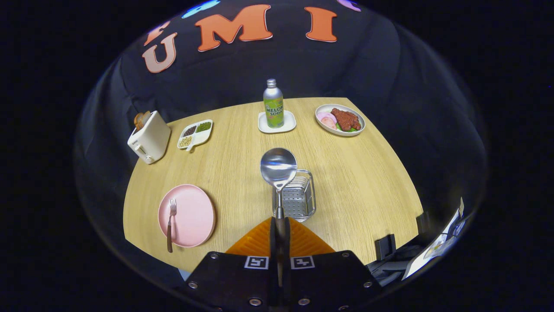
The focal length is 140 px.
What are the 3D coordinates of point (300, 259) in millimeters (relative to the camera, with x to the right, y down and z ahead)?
(12, 66, 63)

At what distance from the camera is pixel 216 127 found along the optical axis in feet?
1.72

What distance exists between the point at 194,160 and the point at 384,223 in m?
0.59

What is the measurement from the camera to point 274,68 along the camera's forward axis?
513mm

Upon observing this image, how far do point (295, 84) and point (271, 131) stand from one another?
0.36 metres

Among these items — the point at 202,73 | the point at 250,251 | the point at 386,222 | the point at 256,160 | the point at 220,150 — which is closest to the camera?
the point at 250,251

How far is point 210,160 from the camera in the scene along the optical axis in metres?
0.41

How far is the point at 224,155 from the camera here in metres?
0.42

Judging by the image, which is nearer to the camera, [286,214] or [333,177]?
[286,214]

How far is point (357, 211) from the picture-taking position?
0.895 feet

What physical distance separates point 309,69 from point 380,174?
1.929 feet

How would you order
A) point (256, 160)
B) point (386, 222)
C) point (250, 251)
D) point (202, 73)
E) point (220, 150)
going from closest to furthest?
point (250, 251) → point (386, 222) → point (256, 160) → point (220, 150) → point (202, 73)

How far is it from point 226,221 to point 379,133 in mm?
589

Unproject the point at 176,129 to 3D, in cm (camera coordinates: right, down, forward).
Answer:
(-53.0, -18.7, 56.3)

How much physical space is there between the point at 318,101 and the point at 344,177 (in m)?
0.46

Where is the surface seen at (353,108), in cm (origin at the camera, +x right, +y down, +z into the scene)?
(33.9, -28.5, 55.1)

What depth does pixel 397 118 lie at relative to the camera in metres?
0.57

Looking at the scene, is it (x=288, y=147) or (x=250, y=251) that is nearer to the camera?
(x=250, y=251)

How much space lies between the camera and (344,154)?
383 millimetres

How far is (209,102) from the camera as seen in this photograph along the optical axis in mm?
653

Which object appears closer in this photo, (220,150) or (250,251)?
(250,251)

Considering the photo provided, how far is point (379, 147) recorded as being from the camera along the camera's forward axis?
38.7 centimetres

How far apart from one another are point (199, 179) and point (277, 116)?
0.33m
